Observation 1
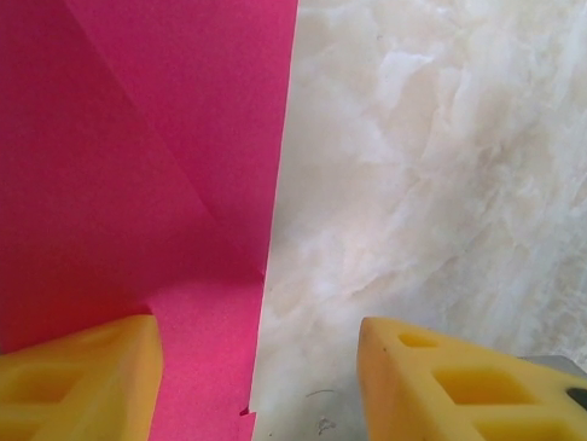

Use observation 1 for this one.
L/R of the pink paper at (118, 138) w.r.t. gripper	Left
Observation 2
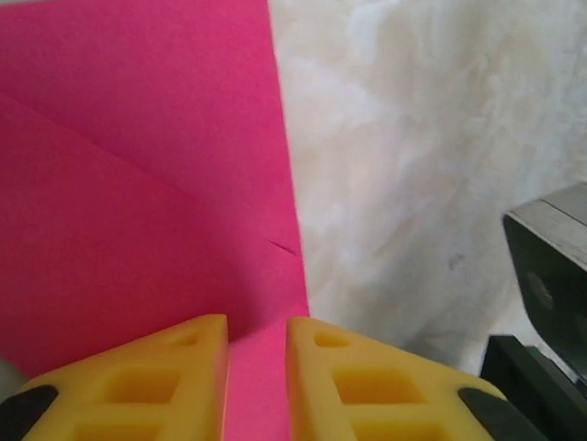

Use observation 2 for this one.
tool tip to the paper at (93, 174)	4.7 cm
